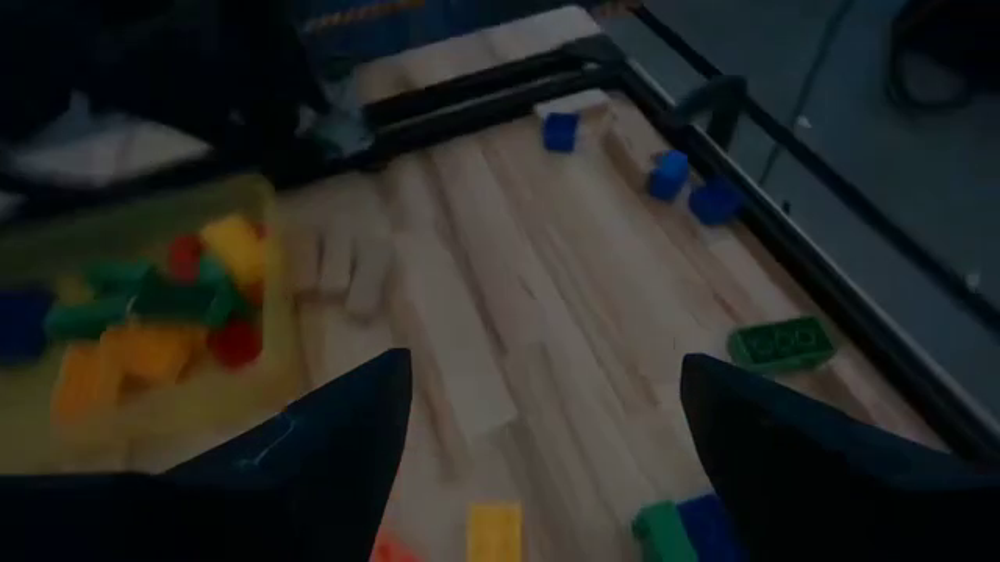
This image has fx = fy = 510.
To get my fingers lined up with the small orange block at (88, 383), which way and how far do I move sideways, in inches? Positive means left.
+11.7

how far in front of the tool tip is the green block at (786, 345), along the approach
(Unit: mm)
226

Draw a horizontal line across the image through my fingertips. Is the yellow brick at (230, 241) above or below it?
above

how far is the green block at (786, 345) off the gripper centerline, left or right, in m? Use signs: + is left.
-0.189

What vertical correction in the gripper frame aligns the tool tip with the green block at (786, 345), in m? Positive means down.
+0.112

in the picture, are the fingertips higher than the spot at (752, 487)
yes

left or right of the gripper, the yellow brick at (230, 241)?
left

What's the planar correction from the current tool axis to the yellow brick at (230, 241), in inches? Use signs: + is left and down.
(+9.1, +2.1)

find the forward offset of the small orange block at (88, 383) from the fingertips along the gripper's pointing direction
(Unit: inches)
7.9

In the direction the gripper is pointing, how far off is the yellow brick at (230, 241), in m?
0.295

